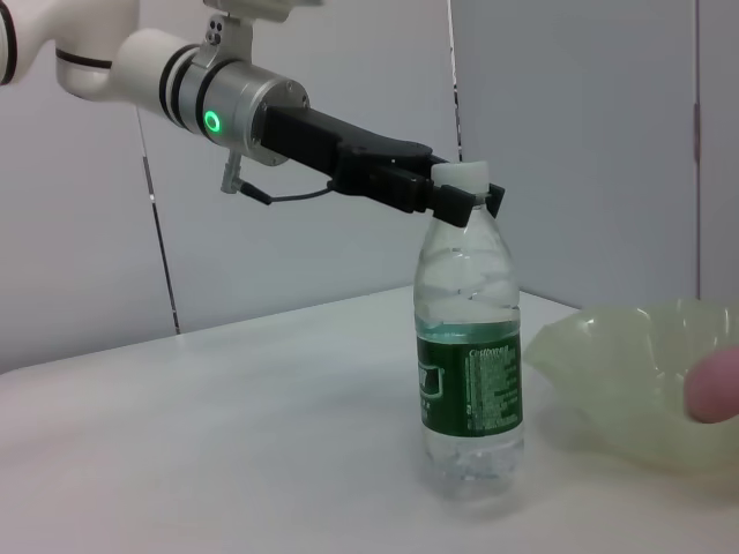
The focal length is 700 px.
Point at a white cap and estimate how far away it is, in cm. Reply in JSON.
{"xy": [460, 176], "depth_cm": 39.3}
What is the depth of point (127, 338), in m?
0.827
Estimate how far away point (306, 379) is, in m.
0.650
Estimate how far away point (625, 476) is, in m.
0.435
